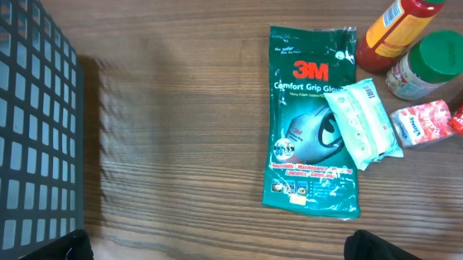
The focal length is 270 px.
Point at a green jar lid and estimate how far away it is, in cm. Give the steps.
Location: (441, 54)
Opposite edges: (426, 35), (454, 77)
Apparent size = √((454 - 426)² + (77 - 35)²) = 50 px
Actual size ≈ 6.4 cm
Depth = focal length × actual size / apparent size = 270 × 6.4 / 50 = 34.6 cm
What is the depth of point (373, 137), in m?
0.369
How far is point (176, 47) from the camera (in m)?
0.465
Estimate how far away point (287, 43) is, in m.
0.435
